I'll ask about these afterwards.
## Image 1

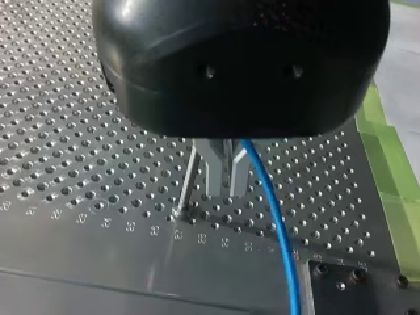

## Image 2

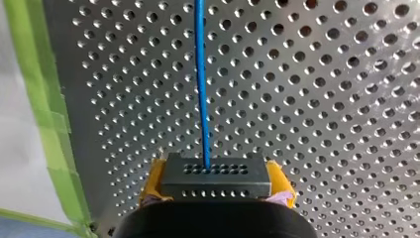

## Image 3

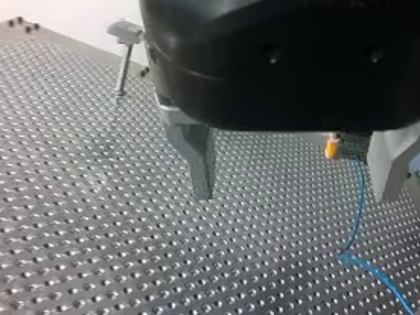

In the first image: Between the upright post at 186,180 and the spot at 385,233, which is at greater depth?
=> The more distant is the spot at 385,233.
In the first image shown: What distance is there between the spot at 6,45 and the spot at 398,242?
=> roughly 46.7 cm
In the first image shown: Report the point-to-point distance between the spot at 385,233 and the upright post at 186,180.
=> Estimated: 19.7 cm.
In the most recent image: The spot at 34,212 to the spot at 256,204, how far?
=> They're about 26.2 cm apart.
